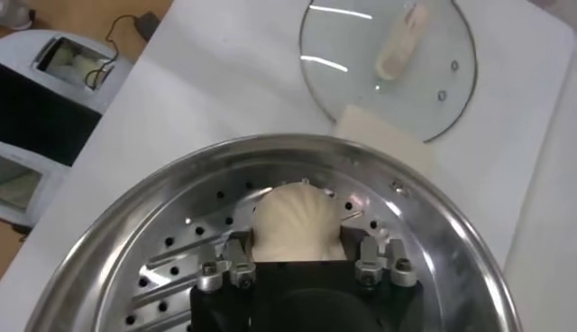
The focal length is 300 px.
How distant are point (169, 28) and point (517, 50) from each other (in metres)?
0.546

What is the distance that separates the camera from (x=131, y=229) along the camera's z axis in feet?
0.790

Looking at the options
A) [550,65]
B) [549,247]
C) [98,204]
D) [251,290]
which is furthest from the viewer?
[550,65]

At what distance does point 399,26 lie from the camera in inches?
16.81

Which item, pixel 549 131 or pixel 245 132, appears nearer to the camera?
pixel 245 132

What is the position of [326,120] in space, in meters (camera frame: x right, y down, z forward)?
(0.052, -0.072, 0.424)

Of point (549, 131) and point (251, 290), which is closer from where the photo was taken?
point (251, 290)

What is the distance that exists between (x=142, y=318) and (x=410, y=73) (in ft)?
1.502

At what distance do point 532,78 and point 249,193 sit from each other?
1.679 ft

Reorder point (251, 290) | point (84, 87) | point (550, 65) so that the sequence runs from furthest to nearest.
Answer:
point (84, 87), point (550, 65), point (251, 290)

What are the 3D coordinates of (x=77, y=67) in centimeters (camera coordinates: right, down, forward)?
(-70.0, -34.1, 96.3)

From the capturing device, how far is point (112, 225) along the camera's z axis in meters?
0.231

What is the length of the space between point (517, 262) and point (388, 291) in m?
0.413

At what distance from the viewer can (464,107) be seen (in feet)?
1.495

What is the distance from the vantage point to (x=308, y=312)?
0.404 feet

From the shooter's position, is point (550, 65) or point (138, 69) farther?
point (550, 65)

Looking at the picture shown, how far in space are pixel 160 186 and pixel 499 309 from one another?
0.863ft

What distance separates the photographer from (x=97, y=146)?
37.4 centimetres

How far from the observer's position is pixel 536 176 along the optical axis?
0.454 meters

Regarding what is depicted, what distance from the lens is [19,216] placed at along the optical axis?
0.833 m

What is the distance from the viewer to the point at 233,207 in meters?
0.266

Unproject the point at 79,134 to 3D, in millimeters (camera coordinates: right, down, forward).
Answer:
(-597, -103, 833)

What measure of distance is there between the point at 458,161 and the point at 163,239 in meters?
0.418
